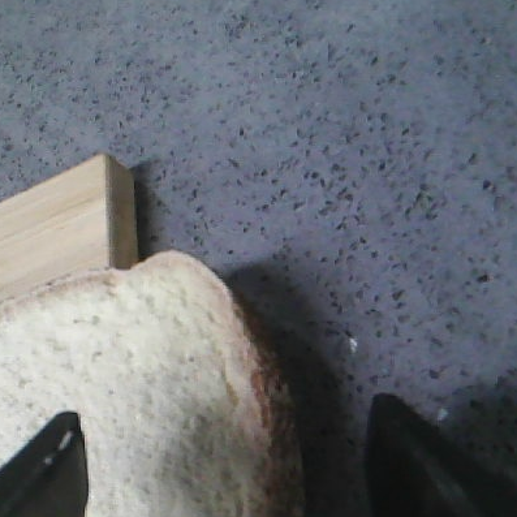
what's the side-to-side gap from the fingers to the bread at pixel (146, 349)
2.1cm left.
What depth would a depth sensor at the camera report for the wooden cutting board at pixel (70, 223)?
~21.6cm.
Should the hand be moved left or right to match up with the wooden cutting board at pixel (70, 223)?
Left.
